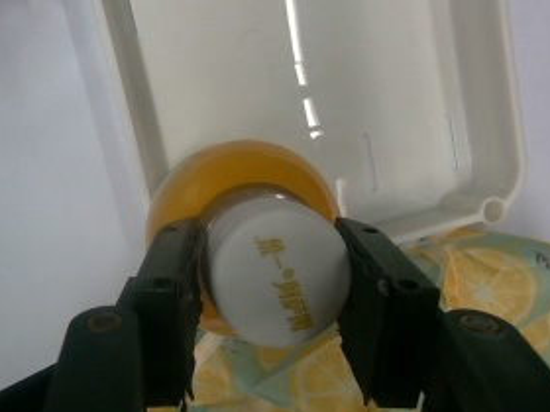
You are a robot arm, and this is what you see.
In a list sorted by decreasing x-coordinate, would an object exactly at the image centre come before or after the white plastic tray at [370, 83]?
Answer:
after
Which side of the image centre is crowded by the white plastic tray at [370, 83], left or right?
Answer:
right
